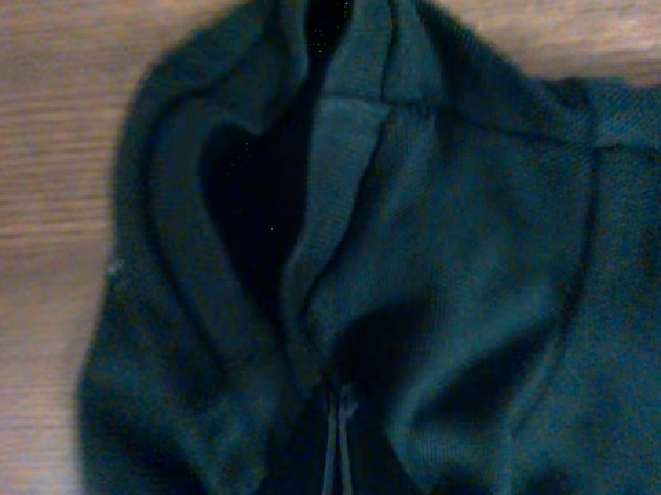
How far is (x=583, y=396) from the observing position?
0.12 m

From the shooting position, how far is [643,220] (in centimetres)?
10.9

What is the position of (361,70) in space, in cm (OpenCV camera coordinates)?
(0.7, -4.2, 10.6)

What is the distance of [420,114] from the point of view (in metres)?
0.11

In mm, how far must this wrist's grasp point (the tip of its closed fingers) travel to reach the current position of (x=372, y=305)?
30

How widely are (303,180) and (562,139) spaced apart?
64 mm

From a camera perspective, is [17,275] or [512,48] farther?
[17,275]

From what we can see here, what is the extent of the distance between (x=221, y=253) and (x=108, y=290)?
34 millimetres

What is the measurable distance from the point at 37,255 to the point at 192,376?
0.180 ft

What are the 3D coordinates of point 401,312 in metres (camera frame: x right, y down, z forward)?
(0.019, 0.017, 0.117)

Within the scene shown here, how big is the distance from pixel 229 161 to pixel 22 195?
0.06 meters

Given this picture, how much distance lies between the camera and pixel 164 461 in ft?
0.43

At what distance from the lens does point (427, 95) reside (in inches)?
4.27

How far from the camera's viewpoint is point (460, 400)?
119 millimetres

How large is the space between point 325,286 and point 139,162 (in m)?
0.06

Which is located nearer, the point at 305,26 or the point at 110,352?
the point at 305,26

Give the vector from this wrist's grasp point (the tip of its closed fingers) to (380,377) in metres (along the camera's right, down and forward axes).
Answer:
(0.012, 0.001, 0.025)

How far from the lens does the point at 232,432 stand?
12.7 centimetres

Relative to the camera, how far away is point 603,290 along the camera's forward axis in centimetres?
11.2

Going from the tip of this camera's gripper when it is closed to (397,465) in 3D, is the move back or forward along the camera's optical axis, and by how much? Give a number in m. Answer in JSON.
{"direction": "back", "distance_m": 0.034}

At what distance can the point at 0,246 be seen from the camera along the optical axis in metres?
0.13

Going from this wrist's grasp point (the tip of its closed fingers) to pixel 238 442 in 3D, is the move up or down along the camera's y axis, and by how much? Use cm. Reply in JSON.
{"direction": "down", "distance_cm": 2.2}

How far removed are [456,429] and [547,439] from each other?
2.5 cm

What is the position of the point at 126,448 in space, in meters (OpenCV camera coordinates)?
(-0.060, 0.059, 0.131)
